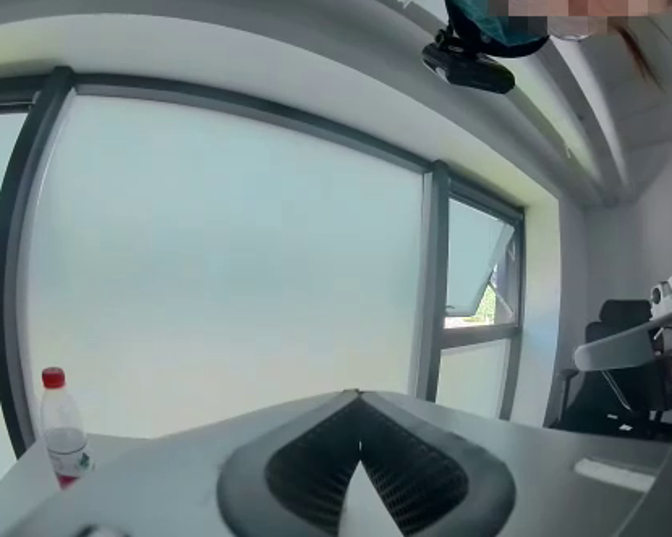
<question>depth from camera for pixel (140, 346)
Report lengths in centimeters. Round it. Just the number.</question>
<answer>67</answer>
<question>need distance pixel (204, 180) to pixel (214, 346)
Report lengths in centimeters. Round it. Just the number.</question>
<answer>57</answer>
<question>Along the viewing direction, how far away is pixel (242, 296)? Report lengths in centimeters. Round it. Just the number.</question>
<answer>82</answer>
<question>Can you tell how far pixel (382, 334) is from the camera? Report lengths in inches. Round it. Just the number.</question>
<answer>41</answer>
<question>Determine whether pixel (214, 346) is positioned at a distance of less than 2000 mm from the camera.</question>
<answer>Yes</answer>
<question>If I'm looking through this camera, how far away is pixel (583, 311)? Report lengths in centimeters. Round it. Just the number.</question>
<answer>150</answer>
